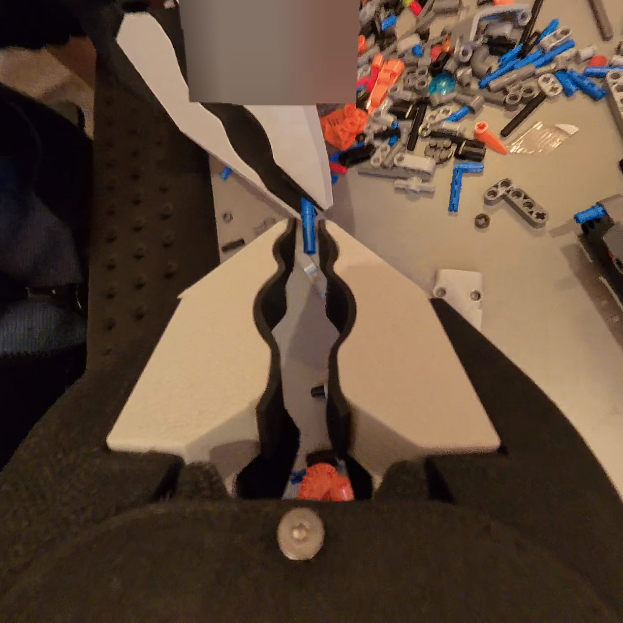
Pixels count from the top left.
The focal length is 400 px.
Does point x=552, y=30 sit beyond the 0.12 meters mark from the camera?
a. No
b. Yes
b.
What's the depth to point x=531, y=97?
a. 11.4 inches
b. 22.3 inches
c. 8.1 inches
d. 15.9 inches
c.
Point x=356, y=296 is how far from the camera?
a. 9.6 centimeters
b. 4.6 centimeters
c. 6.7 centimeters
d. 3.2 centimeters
a.
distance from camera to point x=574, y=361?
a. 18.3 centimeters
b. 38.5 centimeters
a.
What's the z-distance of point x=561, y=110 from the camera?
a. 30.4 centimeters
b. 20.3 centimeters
b.
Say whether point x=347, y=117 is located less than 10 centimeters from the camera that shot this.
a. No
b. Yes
a.
